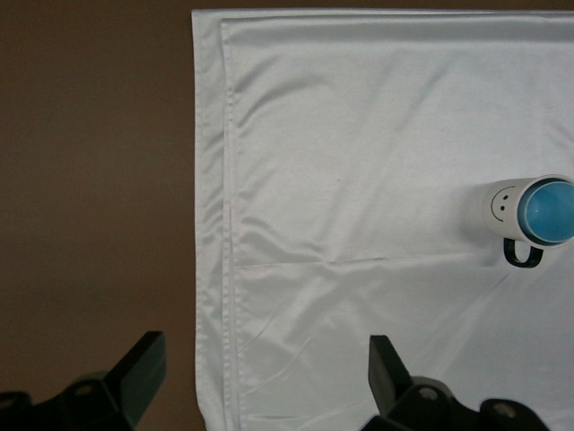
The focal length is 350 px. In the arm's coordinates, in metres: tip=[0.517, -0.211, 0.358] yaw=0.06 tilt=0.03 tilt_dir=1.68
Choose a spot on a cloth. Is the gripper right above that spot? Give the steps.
Cloth: pixel (357, 132)
Where the gripper would land: (283, 246)
Gap right in the image ≈ 0.112 m
Gap up in the image ≈ 0.168 m
Image right, in the arm's axes = (cos(yaw), sin(yaw)) = (cos(0.06), sin(0.06)) = (0.998, 0.060)
Image up, in the arm's axes = (-sin(yaw), cos(yaw)) = (-0.060, 0.998)
Move = gap right × image right + gap up × image up = 0.112 × (0.998, 0.060) + 0.168 × (-0.060, 0.998) = (0.102, 0.174) m
Goal = tip + move = (0.517, -0.211) + (0.102, 0.174) = (0.619, -0.037) m
Distance to move = √(0.102² + 0.174²) = 0.202 m
Lined up (within 0.02 m)? 0.202 ≥ 0.02, so no
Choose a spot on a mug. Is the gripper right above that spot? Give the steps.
Mug: pixel (526, 210)
Where the gripper would land: (283, 246)
Gap right in the image ≈ 0.310 m
Gap up in the image ≈ 0.052 m
Image right, in the arm's axes = (cos(yaw), sin(yaw)) = (cos(0.06), sin(0.06)) = (0.998, 0.060)
Image up, in the arm's axes = (-sin(yaw), cos(yaw)) = (-0.060, 0.998)
Move = gap right × image right + gap up × image up = 0.310 × (0.998, 0.060) + 0.052 × (-0.060, 0.998) = (0.306, 0.070) m
Goal = tip + move = (0.517, -0.211) + (0.306, 0.070) = (0.823, -0.141) m
Distance to move = √(0.306² + 0.070²) = 0.314 m
Lined up (within 0.02 m)? 0.314 ≥ 0.02, so no
